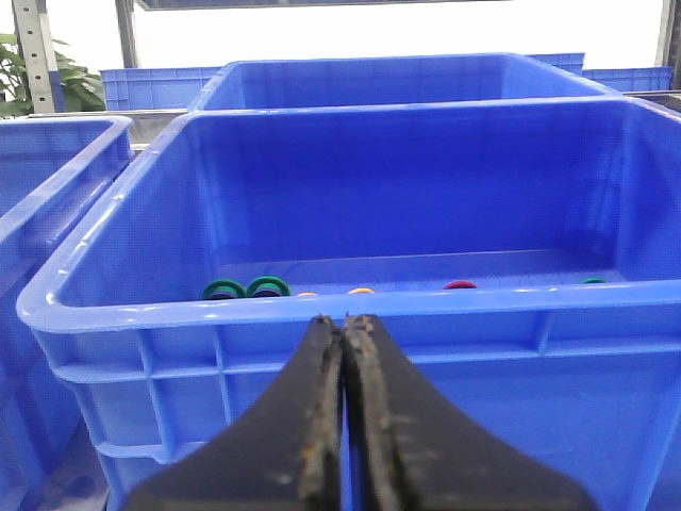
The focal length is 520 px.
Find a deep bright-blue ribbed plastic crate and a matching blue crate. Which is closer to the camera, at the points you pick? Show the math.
Deep bright-blue ribbed plastic crate: at (524, 197), depth ≈ 52.8 cm
Matching blue crate: at (266, 84), depth ≈ 74.8 cm
Depths: 52.8 < 74.8
Closer: deep bright-blue ribbed plastic crate
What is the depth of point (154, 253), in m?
0.347
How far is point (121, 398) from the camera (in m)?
0.222
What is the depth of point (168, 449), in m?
0.233
